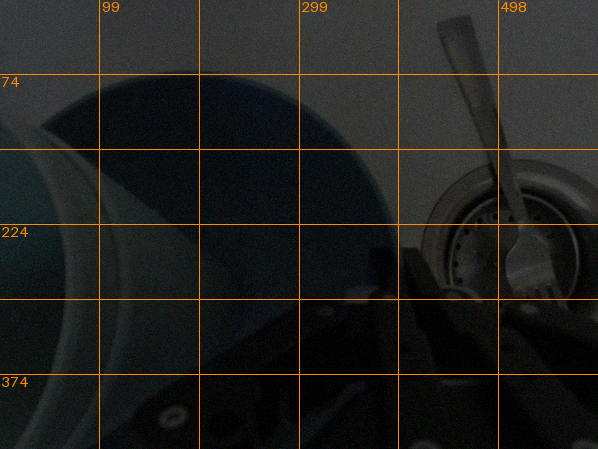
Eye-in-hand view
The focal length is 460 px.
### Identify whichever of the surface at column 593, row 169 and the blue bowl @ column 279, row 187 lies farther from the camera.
The surface at column 593, row 169

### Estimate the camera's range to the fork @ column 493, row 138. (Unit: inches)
10.0 inches

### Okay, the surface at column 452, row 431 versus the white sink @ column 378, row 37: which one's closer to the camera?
The surface at column 452, row 431

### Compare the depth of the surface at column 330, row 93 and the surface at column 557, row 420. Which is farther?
The surface at column 330, row 93

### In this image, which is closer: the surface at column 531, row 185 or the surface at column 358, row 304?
The surface at column 358, row 304

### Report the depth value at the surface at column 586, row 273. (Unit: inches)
9.6 inches

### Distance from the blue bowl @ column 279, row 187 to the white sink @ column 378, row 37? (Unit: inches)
4.8 inches

